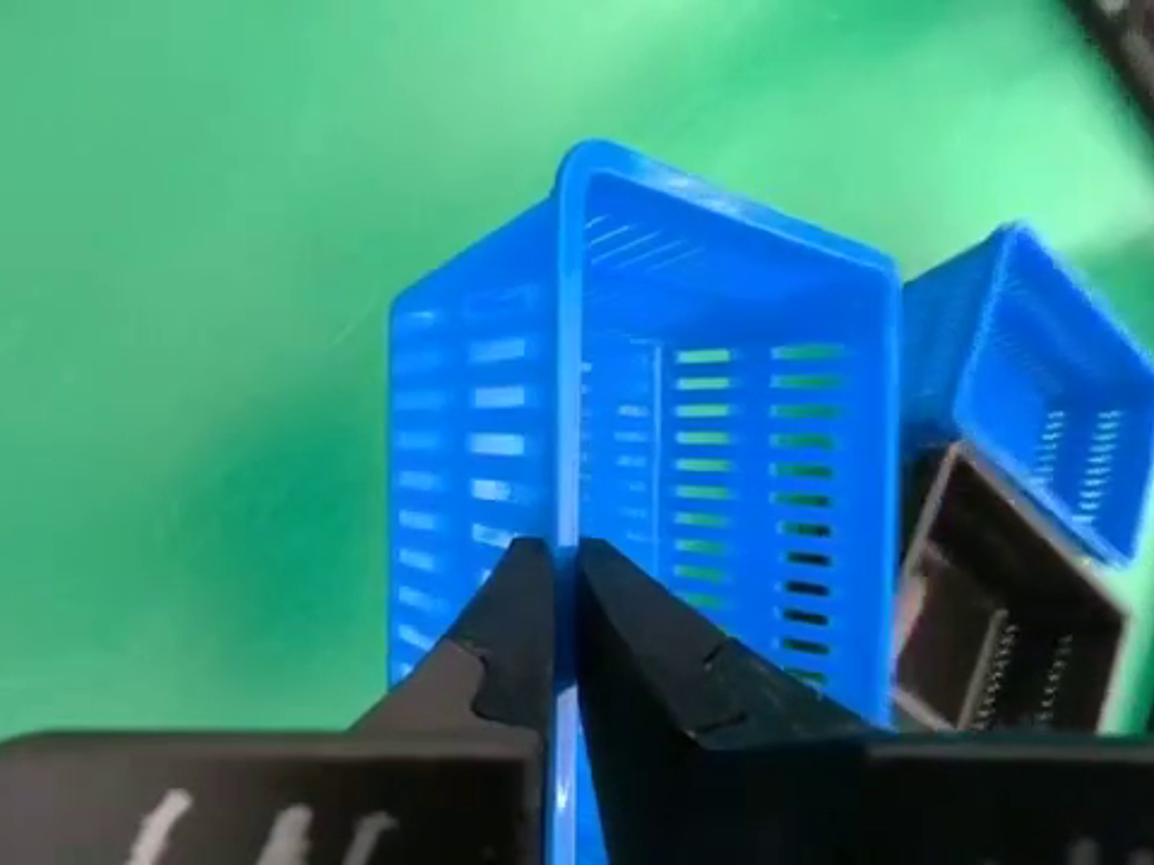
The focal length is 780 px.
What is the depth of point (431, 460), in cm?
14.6
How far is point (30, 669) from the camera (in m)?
0.22
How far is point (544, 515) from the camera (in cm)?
10.8
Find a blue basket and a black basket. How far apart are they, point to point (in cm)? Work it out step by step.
Blue basket: pixel (645, 349), depth ~ 19.9 cm
Black basket: pixel (1008, 623), depth ~ 39.4 cm
Gap in the image plane ~ 25.6 cm
Depth gap = 39.4 - 19.9 = 19.5 cm
Distance = sqrt(gap in the image plane**2 + depth gap**2) = sqrt(25.6**2 + 19.5**2) = 32.2 cm
